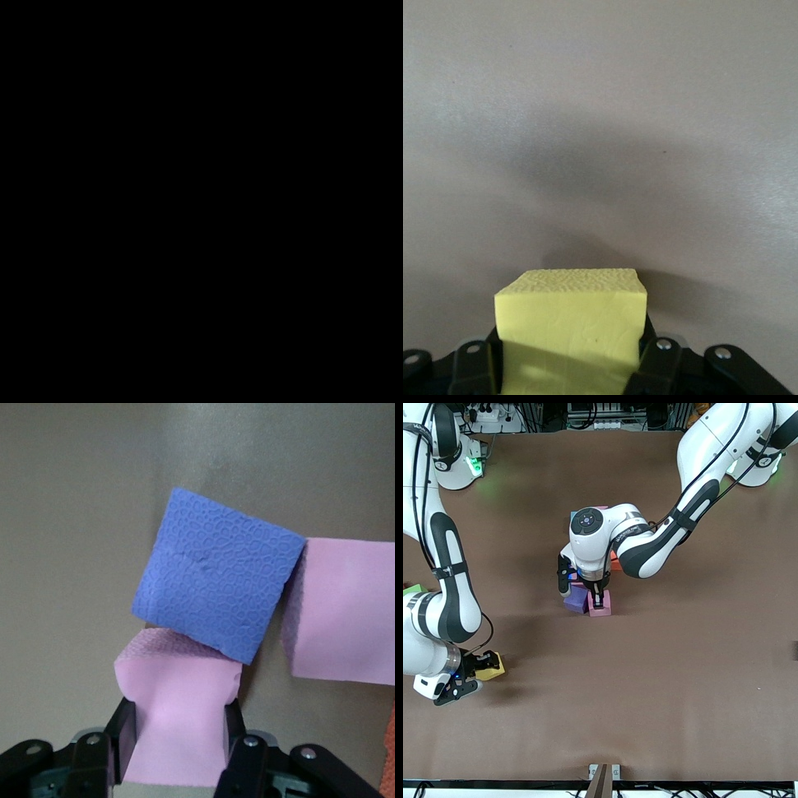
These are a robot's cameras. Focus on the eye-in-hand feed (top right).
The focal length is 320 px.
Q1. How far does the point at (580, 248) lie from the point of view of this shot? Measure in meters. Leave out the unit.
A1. 0.198

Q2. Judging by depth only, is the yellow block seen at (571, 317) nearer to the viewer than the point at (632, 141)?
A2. yep

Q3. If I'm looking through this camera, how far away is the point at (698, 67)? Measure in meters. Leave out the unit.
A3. 0.174

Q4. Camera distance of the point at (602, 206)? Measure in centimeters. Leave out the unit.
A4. 19.3

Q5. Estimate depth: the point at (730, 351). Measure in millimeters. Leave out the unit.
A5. 105

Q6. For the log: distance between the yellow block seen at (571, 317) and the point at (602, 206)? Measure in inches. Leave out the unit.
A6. 3.2

